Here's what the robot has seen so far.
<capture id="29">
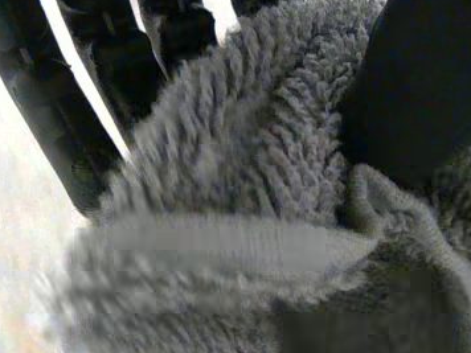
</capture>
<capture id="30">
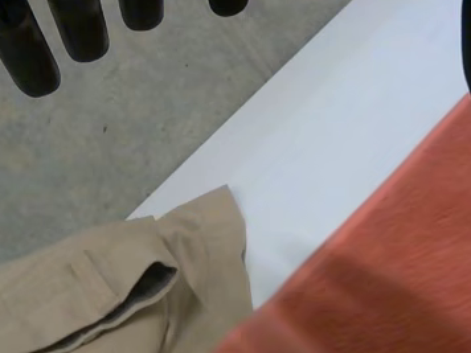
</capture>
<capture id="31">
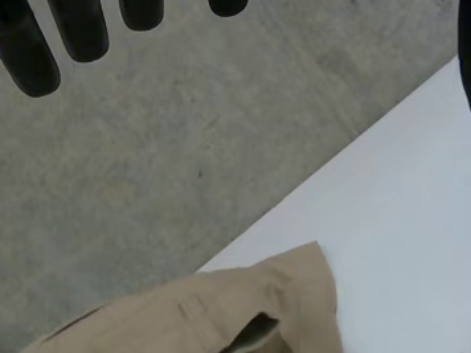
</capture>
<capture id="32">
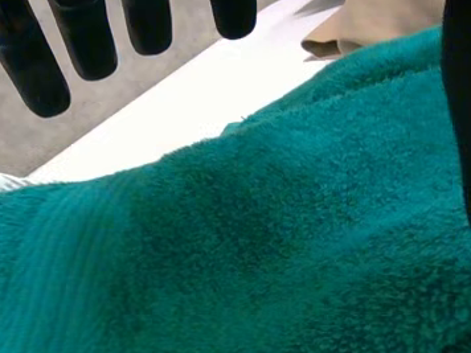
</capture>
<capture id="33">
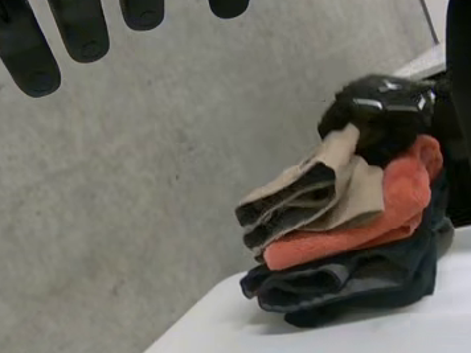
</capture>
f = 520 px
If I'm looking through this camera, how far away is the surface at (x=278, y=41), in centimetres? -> 136.3 cm.
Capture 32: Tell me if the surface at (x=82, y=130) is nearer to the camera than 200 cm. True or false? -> True.
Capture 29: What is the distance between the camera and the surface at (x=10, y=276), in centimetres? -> 50.4 cm.
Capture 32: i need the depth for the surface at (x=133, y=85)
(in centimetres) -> 71.7 cm.
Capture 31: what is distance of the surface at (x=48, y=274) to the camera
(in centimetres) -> 66.8 cm.
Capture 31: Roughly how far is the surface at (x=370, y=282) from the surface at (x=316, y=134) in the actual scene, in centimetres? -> 35.4 cm.
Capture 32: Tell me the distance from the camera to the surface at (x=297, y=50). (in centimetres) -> 49.6 cm.
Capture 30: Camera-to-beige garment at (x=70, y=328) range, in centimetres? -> 30.2 cm.
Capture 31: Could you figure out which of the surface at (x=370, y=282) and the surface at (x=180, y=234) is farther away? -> The surface at (x=180, y=234).
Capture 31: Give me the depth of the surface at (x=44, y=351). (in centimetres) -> 36.2 cm.
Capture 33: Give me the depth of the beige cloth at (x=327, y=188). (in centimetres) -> 55.3 cm.
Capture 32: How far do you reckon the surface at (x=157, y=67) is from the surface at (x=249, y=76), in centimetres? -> 28.0 cm.
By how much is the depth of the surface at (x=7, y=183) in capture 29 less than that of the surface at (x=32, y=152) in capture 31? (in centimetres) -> 10.9 cm.
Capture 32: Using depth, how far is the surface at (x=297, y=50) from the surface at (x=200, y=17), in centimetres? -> 34.9 cm.
